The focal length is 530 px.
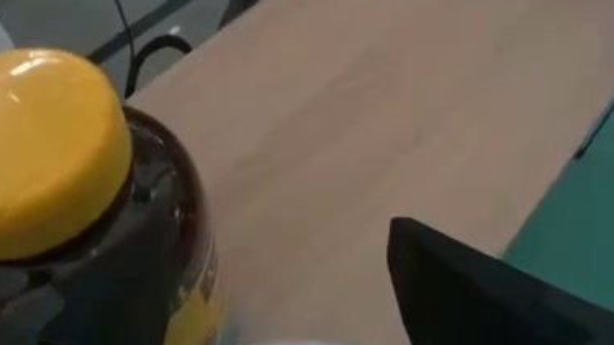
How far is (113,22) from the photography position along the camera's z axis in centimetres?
194.3

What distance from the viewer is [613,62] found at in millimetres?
301

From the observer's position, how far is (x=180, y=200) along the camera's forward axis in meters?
0.128

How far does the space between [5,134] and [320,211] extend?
6.42 inches

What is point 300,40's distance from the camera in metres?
0.311

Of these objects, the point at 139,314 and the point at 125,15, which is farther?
the point at 125,15

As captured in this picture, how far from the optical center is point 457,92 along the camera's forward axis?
28.7 centimetres

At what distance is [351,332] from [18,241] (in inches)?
5.82

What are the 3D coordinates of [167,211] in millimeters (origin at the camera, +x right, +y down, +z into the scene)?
(-33, 9, 122)

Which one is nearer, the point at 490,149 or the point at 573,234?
the point at 490,149

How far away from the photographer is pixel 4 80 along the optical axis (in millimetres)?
103

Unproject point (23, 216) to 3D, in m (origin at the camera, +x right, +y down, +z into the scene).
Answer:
(-0.051, 0.008, 0.090)

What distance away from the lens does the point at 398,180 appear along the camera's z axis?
0.833ft

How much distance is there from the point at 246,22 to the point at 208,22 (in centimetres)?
167.1

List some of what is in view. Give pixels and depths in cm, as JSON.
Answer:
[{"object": "amber fish-oil bottle", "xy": [59, 221], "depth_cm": 9.5}]

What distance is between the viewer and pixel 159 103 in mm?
280

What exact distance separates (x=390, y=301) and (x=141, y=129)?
13.3cm

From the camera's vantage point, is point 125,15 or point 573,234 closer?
point 573,234
